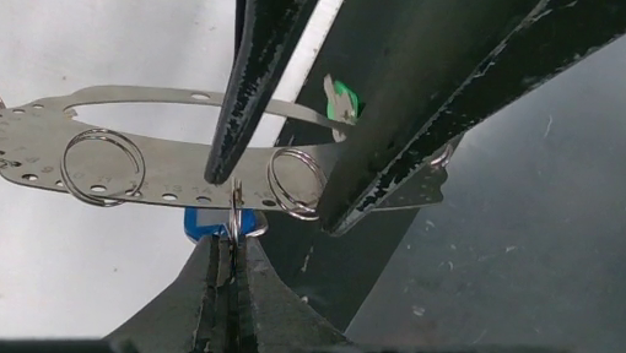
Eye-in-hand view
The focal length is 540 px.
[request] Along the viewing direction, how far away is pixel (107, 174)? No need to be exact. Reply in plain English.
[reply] Pixel (107, 174) sits about 5 in away.
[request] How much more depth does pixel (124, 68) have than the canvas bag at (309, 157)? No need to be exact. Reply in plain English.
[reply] I can't see the canvas bag here.
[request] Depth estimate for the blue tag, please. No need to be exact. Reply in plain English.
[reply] 5 in or so.
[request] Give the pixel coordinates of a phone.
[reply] I can't answer that: there isn't a phone in the photo.
